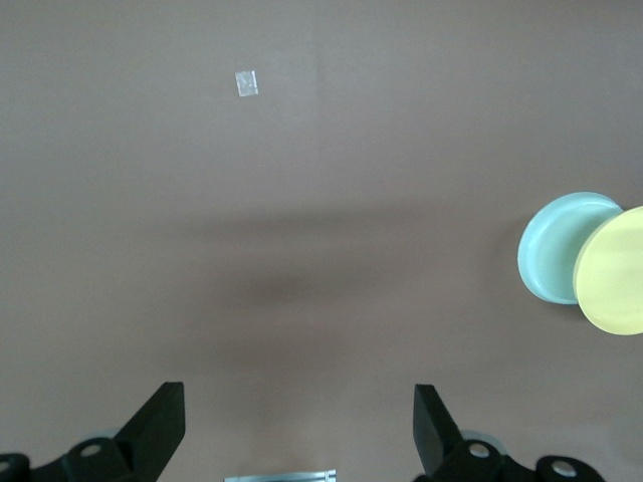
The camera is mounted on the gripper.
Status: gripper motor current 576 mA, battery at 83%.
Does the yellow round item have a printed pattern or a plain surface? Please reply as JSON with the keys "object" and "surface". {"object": "yellow round item", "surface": "plain"}
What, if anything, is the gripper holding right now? Nothing, it's empty
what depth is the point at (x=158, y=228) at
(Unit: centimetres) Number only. 54.9
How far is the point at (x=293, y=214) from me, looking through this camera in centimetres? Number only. 55.6
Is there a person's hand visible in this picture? No, there is no hand in view.
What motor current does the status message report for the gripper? 576 mA
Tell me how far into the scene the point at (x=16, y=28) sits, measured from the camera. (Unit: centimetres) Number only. 47.3
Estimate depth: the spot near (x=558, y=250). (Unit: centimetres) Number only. 55.4
